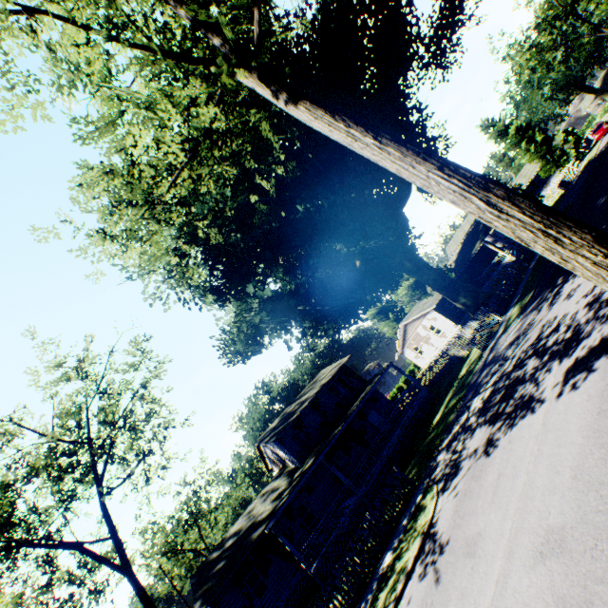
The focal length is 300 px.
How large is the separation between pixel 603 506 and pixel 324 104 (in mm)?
9154

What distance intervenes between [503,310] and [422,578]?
64.6ft

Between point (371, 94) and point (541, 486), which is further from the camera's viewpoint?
point (371, 94)

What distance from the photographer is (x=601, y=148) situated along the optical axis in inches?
1393

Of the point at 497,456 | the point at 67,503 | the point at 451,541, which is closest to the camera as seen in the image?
the point at 451,541

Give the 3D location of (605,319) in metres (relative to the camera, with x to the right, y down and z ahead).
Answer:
(9.14, 0.47, 9.21)

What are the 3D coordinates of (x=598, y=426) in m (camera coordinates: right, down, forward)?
(6.35, 2.64, 6.56)

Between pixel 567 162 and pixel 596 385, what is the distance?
55115 millimetres

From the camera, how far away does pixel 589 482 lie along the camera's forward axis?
5793 millimetres

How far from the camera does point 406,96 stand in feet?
86.0

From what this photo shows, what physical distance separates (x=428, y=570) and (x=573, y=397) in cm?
634

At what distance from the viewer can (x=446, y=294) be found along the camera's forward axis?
84.0 ft

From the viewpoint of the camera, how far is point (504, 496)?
7.86 metres

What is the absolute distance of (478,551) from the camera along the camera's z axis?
24.2ft

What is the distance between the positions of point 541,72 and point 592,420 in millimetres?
54742

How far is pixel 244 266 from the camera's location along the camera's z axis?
2333cm

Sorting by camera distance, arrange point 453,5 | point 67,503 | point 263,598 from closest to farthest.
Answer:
1. point 263,598
2. point 453,5
3. point 67,503

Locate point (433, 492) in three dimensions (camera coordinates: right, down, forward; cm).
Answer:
(510, 741, 1195)

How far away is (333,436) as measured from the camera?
21.8 m

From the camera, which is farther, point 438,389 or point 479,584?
point 438,389

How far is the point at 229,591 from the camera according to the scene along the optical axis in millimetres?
19750

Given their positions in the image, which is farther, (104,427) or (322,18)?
(104,427)

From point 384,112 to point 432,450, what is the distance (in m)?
24.9
